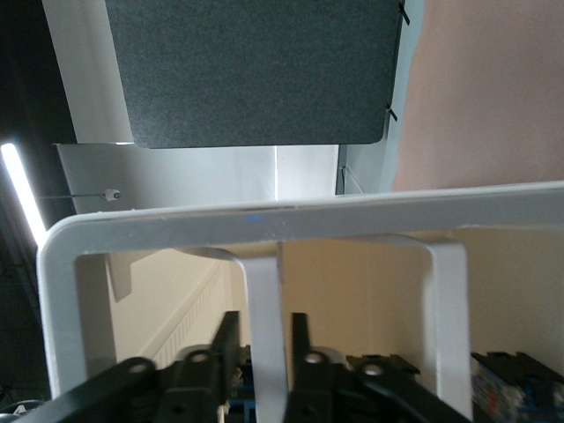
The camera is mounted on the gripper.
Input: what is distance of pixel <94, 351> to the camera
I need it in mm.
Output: 116 mm from the camera.
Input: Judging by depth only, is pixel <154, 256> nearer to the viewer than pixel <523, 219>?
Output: No.
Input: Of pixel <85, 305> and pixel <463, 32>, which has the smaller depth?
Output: Pixel <85, 305> is closer to the camera.
